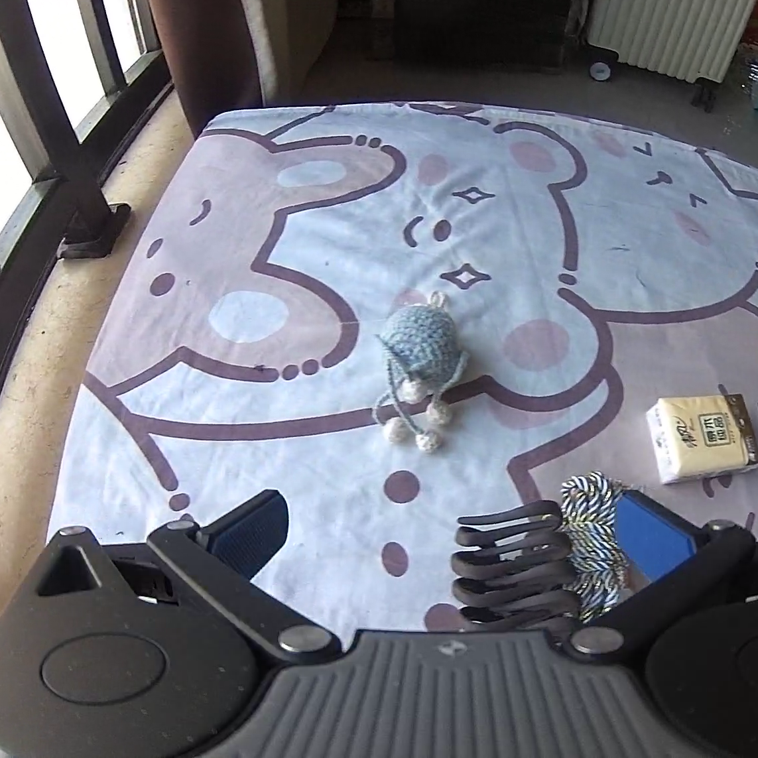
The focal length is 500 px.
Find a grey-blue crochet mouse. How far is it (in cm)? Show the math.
Location: (424, 355)
Endpoints: (385, 359), (459, 379)
Size in pixels = sqrt((459 - 385)^2 + (379 - 359)^2) = 77 px
Actual size ≈ 4.6 cm
Distance = focal length * actual size / size in pixels = 500 * 4.6 / 77 = 29.9 cm
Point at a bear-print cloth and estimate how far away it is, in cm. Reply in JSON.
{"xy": [612, 268], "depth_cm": 39.6}
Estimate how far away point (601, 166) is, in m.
0.469
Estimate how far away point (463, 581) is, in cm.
23.4
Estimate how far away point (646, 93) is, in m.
0.939
